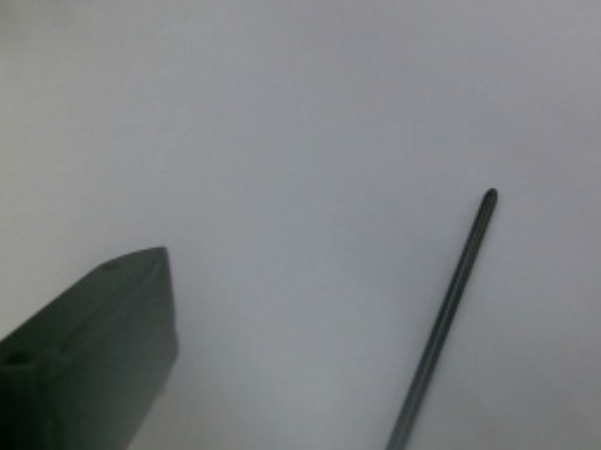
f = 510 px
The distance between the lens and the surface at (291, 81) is 25.5 cm.
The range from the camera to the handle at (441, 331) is 18.2 cm.
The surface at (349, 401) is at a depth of 17.9 cm.
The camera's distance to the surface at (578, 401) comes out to 16.4 cm.
